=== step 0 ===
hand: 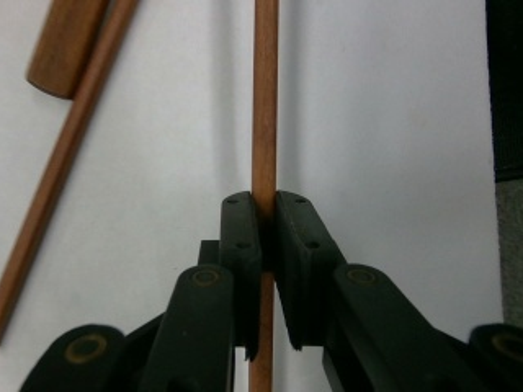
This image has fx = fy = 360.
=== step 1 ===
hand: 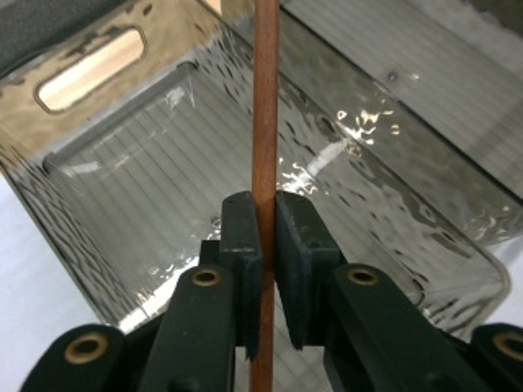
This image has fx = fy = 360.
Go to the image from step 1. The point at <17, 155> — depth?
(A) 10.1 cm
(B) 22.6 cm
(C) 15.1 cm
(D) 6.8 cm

(B)

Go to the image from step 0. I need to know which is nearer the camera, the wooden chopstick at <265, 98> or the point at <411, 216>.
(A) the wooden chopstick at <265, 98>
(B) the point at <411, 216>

(A)

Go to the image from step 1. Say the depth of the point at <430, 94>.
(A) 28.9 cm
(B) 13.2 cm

(A)

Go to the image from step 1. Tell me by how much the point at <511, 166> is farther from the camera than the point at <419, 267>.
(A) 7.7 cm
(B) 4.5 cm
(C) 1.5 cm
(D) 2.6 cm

(B)

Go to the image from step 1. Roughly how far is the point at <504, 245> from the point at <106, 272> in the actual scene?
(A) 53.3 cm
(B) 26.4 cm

(B)

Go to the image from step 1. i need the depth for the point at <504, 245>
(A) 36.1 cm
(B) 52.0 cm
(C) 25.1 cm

(C)

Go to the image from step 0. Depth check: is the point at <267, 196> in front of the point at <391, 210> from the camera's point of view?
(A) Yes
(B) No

(A)

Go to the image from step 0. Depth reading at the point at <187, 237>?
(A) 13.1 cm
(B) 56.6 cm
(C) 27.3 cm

(A)

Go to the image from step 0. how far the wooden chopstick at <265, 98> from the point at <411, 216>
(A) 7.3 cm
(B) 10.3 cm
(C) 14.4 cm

(A)

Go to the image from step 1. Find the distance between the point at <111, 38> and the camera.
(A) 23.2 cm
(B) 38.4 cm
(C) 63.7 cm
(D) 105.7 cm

(A)

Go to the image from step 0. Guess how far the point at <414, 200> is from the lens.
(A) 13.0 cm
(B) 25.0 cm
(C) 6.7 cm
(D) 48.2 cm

(A)

